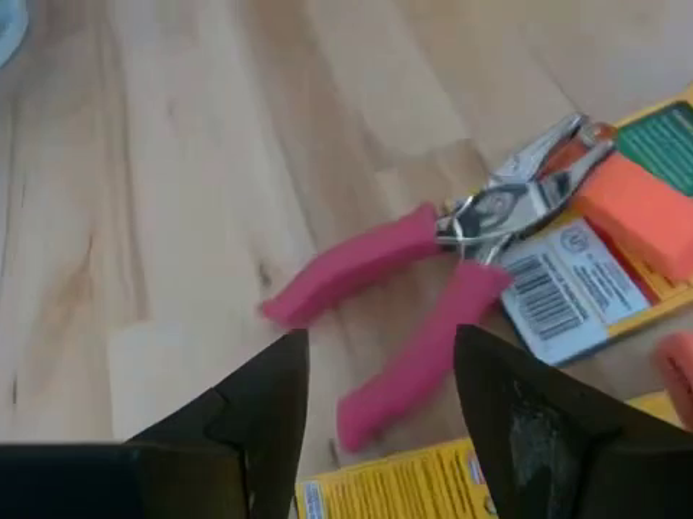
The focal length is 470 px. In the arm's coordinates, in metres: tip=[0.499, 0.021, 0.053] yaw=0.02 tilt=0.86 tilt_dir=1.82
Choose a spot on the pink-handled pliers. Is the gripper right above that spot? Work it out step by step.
Pink-handled pliers: at (480, 224)
Going straight down, the gripper lands at: (412, 386)
Offset right in the image: about 0.027 m
Offset up in the image: about 0.050 m
Image right, in the arm's axes = (cos(yaw), sin(yaw)) = (cos(0.02), sin(0.02)) = (1.000, 0.020)
Image up, in the arm's axes = (-sin(yaw), cos(yaw)) = (-0.020, 1.000)
Move = offset right * image right + offset up * image up = 0.027 * (1.000, 0.020) + 0.050 * (-0.020, 1.000) = (0.026, 0.051) m
Goal = tip + move = (0.499, 0.021) + (0.026, 0.051) = (0.525, 0.072) m
Length of the move = sqrt(0.026^2 + 0.051^2) = 0.057 m
Lined up (within 0.02 m)? 0.057 >= 0.02, so no
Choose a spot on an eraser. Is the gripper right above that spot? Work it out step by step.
Eraser: at (650, 216)
Going straight down, the gripper lands at: (412, 386)
Offset right in the image: about 0.081 m
Offset up in the image: about 0.048 m
Image right, in the arm's axes = (cos(yaw), sin(yaw)) = (cos(0.02), sin(0.02)) = (1.000, 0.020)
Image up, in the arm's axes = (-sin(yaw), cos(yaw)) = (-0.020, 1.000)
Move = offset right * image right + offset up * image up = 0.081 * (1.000, 0.020) + 0.048 * (-0.020, 1.000) = (0.080, 0.050) m
Goal = tip + move = (0.499, 0.021) + (0.080, 0.050) = (0.579, 0.071) m
Length of the move = sqrt(0.080^2 + 0.050^2) = 0.094 m
Lined up (within 0.02 m)? 0.094 >= 0.02, so no
